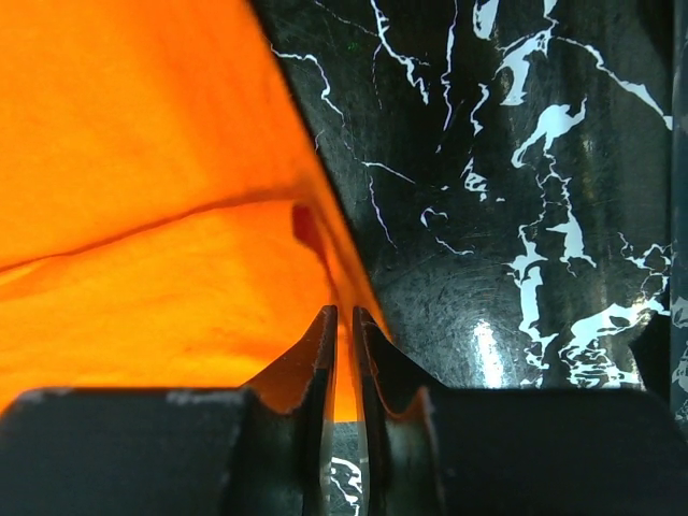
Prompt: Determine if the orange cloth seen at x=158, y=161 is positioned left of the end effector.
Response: Yes

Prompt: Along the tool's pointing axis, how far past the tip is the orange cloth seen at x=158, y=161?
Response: 0.030 m

